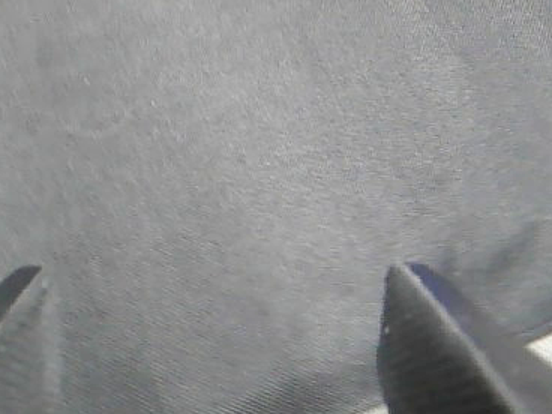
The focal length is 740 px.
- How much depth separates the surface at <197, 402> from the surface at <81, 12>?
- 5.3 cm
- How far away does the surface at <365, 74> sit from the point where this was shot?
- 41.5 cm
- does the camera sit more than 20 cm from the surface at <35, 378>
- No
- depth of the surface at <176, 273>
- 35.8 cm
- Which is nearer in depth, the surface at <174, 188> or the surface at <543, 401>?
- The surface at <543, 401>
